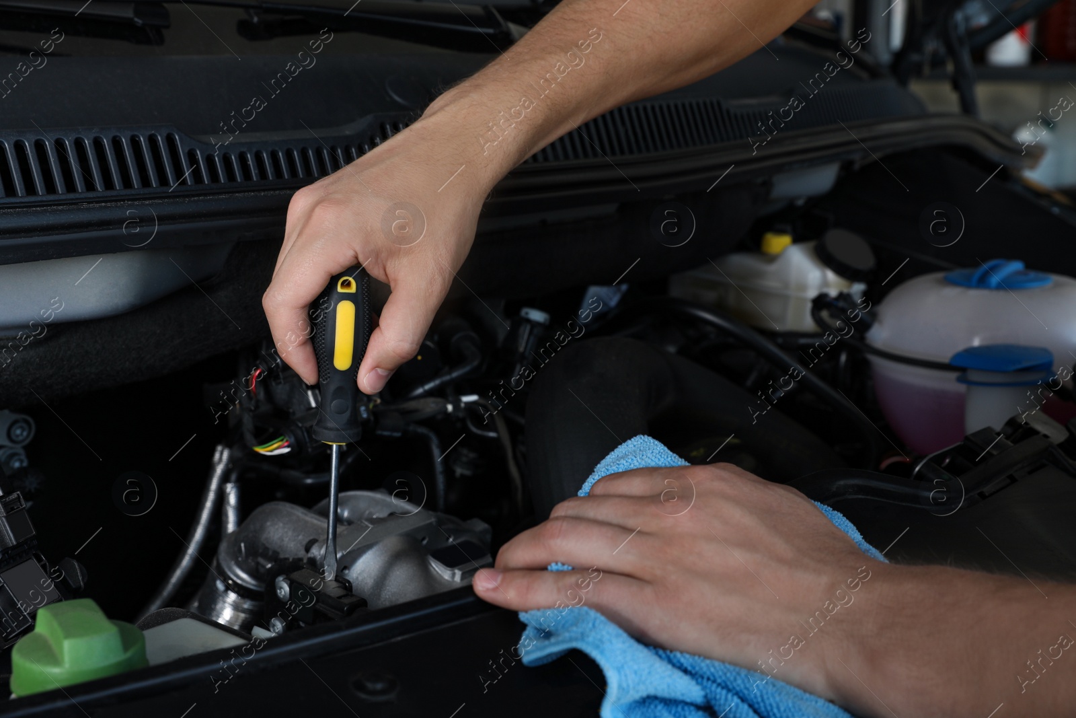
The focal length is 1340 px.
1. How much length does the green plastic cap at pixel (73, 648) have? A rough figure will do. Answer in a sentence.
I'd say 63 mm.
2. Compare the depth of the blue reservoir cap at pixel (998, 276) and the green plastic cap at pixel (73, 648); which is closer to the camera? Answer in a sentence.
I'd say the green plastic cap.
3. The blue reservoir cap at pixel (998, 276) — how long is it? A rough figure will do. Answer in a sentence.
I'd put the blue reservoir cap at pixel (998, 276) at 89 mm.
